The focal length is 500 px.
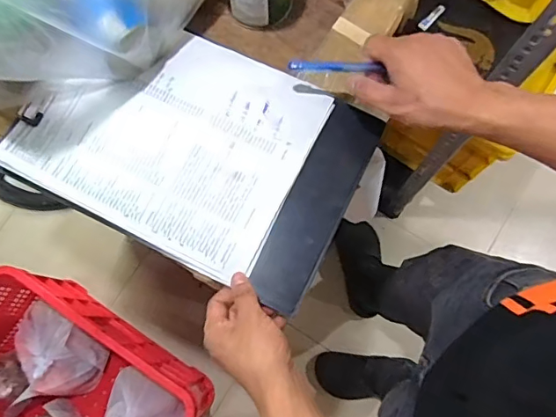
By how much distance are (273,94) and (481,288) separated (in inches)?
12.83

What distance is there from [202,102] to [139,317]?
92.5 centimetres

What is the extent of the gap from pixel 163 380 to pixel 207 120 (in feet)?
2.165

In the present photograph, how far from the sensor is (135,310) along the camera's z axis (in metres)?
1.324

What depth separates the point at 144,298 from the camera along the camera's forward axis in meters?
1.352

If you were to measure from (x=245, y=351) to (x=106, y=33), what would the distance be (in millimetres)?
308

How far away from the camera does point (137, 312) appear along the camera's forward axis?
132.2cm

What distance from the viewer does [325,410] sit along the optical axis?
1.260m

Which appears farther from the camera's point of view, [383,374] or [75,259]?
[75,259]

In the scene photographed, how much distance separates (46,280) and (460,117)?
1.005 m

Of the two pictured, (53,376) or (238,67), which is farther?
(53,376)

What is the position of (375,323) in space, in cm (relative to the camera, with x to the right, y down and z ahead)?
(25.7, 30.6, 131.3)

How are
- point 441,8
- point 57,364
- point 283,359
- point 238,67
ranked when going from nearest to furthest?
point 283,359
point 238,67
point 441,8
point 57,364

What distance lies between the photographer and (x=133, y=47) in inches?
19.19

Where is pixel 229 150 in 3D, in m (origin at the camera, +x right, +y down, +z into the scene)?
(-0.050, -0.058, 0.515)

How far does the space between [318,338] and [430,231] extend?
0.432m

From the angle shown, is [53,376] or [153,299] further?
[153,299]

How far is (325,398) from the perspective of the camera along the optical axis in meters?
1.279

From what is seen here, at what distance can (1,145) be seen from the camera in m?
0.506

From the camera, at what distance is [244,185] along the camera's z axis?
1.672 ft

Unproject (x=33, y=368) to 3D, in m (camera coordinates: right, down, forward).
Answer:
(-0.565, 0.370, 1.131)

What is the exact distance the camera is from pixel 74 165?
0.508 meters

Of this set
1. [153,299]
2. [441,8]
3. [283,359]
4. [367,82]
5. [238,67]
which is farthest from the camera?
[153,299]
